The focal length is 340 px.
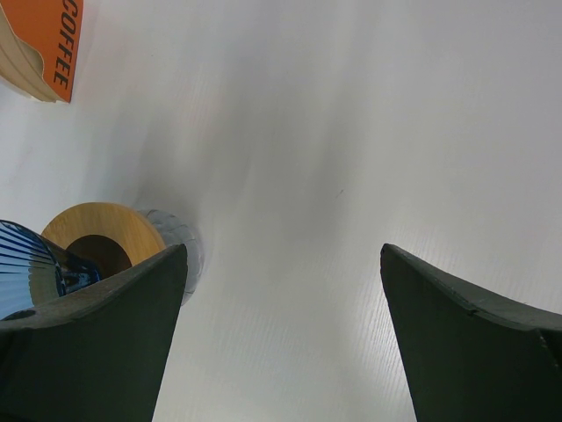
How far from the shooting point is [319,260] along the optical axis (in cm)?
34.2

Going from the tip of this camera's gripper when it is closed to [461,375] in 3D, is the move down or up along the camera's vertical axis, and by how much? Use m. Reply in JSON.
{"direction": "down", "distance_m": 0.022}

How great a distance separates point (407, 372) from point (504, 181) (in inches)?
10.52

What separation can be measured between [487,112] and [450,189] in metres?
0.079

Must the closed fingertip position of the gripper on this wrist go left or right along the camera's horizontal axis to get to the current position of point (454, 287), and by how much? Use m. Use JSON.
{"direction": "right", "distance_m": 0.048}

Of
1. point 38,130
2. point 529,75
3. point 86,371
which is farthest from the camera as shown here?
point 38,130

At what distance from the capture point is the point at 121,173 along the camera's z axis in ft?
1.268

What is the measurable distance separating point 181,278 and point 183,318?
9.81 inches

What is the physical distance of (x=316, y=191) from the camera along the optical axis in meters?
0.346

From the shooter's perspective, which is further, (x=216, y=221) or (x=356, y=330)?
(x=216, y=221)

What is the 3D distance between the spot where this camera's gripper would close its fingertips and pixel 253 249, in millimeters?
209

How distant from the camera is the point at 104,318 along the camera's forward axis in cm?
8.3

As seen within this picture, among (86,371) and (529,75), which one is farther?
(529,75)

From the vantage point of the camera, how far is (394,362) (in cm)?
32.5

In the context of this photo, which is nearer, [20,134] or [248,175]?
[248,175]

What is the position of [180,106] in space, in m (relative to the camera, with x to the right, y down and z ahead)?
(-0.115, -0.117, 0.377)

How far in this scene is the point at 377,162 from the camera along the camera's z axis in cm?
33.6

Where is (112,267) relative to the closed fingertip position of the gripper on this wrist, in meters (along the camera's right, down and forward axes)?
(-0.135, 0.026, 0.120)

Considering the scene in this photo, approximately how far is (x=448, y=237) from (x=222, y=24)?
32.3 centimetres

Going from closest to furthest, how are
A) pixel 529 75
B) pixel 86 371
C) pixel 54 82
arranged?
pixel 86 371
pixel 529 75
pixel 54 82

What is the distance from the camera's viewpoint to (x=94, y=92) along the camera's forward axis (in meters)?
0.398

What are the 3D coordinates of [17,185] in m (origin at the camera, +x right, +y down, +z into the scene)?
(-0.325, -0.034, 0.412)

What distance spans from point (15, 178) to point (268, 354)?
14.47 inches

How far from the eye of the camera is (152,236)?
271 mm

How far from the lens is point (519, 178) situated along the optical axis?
0.312 m

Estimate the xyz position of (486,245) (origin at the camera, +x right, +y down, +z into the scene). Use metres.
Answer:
(0.186, 0.030, 0.314)

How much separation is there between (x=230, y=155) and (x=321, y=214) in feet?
0.377
